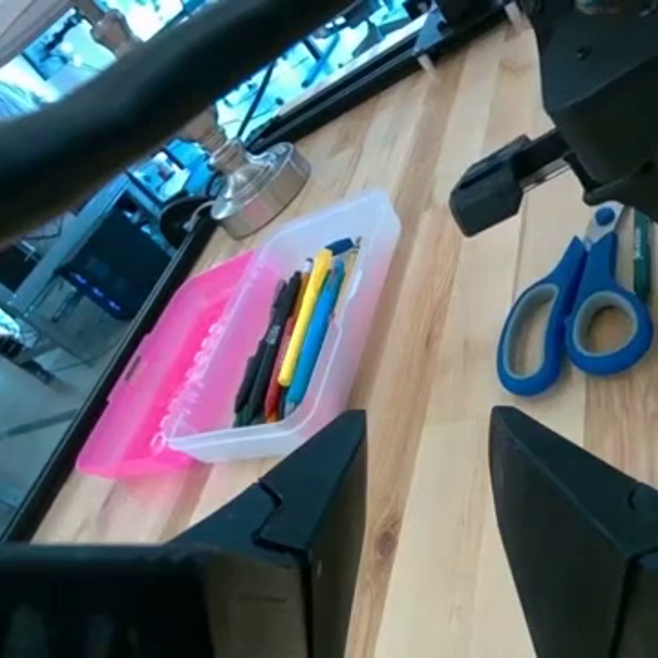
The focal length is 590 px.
- If horizontal pixel positions are counted from the image's right edge, is the yellow highlighter located at (322, 265)'s value larger or smaller than the gripper's?
- larger
- If the camera image were flipped horizontally, on which side of the yellow highlighter located at (322, 265) would the blue-handled scissors located at (582, 291) appear, right or left?
- left
